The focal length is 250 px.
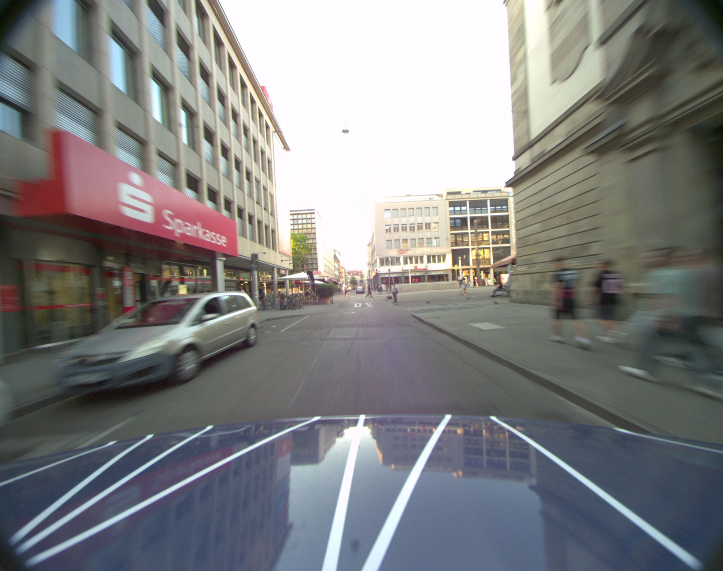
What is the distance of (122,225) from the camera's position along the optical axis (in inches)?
288

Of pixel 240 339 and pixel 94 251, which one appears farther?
pixel 94 251

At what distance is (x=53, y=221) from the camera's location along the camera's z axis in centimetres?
595

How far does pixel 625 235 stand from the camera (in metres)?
6.46

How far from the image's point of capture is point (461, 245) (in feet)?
174

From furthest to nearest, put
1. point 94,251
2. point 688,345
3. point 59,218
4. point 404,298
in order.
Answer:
1. point 404,298
2. point 94,251
3. point 59,218
4. point 688,345

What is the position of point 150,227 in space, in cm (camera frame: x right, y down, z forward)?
(-697, -200, 835)

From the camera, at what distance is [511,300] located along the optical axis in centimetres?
1365

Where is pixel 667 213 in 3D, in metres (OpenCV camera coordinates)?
(6.35, -1.56, 5.30)

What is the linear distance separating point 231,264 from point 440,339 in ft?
60.1

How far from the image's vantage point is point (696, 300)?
9.10 feet

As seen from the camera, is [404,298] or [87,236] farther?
[404,298]

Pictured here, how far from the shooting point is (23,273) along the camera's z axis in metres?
7.10

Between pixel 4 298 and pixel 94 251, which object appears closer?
pixel 4 298

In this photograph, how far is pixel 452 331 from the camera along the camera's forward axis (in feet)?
27.7

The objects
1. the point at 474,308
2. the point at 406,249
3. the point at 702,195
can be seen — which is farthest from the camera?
the point at 406,249

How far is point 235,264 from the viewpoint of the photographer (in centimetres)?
2060

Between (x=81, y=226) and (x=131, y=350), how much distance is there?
5018 mm

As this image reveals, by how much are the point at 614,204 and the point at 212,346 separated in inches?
412

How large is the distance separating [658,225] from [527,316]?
496 centimetres

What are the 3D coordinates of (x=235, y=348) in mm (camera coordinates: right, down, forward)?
(-3170, 1505, 6326)

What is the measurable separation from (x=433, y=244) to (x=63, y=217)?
172 ft

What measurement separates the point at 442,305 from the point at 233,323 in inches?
533
